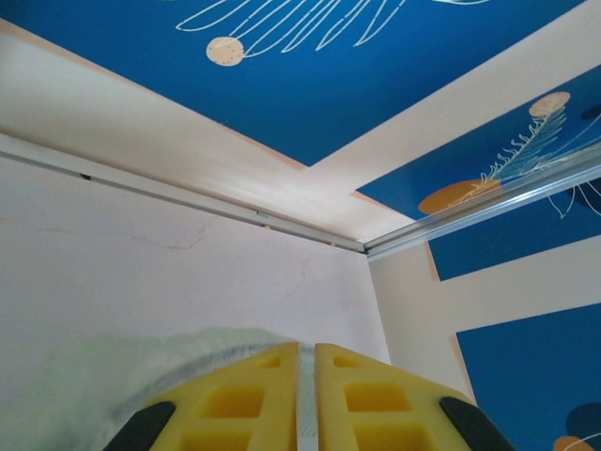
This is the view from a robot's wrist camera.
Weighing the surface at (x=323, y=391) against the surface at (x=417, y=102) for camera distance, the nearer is the surface at (x=323, y=391).
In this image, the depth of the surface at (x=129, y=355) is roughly 39 cm.
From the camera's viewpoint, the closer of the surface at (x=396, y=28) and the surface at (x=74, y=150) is the surface at (x=396, y=28).
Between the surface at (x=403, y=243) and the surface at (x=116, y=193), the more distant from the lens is the surface at (x=403, y=243).
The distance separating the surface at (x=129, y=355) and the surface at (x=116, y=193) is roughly 19 cm.
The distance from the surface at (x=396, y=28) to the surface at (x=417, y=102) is 13 cm.
